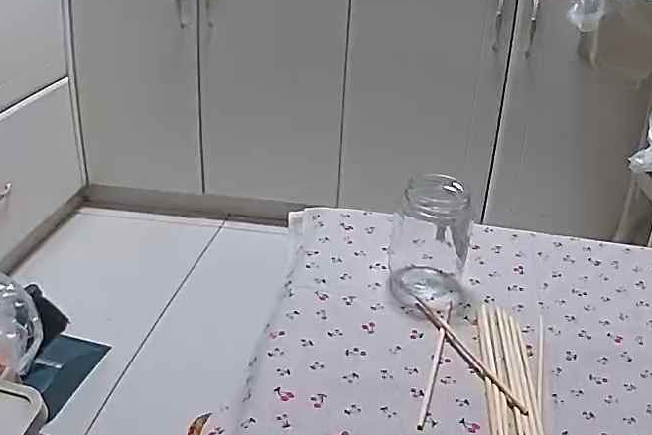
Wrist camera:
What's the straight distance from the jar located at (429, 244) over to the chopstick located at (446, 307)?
About 0.077 m.
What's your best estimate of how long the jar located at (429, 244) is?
About 0.146 m.
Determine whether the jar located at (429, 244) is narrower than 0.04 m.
No.
